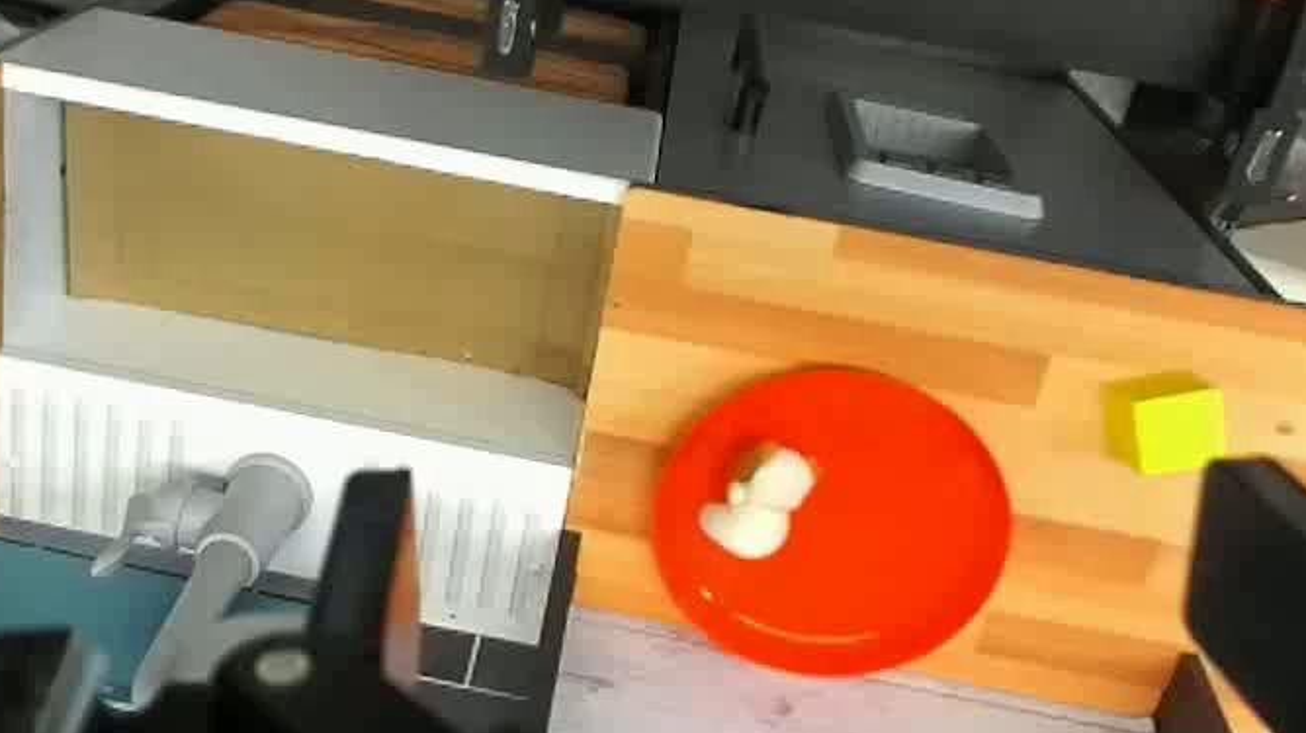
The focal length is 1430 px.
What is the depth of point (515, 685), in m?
0.789
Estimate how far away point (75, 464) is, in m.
0.810
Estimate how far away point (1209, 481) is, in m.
0.161
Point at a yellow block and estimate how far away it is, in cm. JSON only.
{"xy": [1162, 409], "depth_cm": 71.4}
